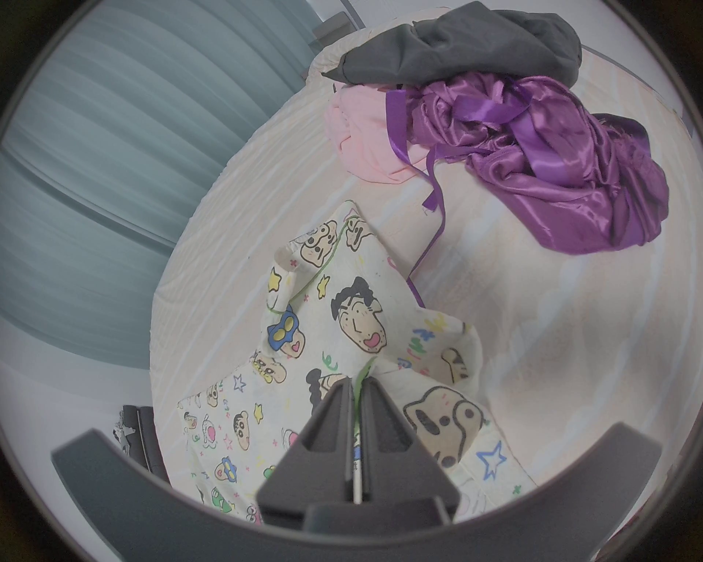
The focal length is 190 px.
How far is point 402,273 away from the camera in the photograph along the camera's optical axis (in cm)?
14.5

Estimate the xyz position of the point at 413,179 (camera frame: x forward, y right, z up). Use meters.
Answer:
(0.167, 0.061, 0.100)

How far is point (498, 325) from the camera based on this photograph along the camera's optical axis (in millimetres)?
102

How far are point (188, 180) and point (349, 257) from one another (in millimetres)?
1288

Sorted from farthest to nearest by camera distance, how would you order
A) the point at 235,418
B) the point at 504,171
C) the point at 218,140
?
the point at 218,140, the point at 235,418, the point at 504,171

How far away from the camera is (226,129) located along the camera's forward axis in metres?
0.77

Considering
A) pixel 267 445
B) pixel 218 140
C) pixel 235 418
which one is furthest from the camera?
pixel 218 140

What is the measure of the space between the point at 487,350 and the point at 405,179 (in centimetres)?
16.4

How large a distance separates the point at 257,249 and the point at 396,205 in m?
0.21

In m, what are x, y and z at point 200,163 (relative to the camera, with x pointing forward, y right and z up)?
(0.801, -0.869, 0.680)

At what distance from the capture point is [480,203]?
12.9cm

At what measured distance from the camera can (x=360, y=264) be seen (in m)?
0.15

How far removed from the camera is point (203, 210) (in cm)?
61.8

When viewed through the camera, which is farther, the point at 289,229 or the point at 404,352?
the point at 289,229

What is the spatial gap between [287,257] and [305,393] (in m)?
0.13

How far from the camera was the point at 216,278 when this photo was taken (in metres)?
0.32

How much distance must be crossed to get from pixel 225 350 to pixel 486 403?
31.0 centimetres

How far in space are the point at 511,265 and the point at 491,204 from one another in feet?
0.17

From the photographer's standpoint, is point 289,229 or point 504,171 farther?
point 289,229

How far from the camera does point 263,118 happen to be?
83.8cm

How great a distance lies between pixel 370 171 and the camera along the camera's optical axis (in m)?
0.19

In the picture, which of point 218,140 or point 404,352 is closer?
point 404,352

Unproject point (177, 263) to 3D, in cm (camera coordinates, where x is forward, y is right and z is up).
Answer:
(61.2, -72.3, 7.4)
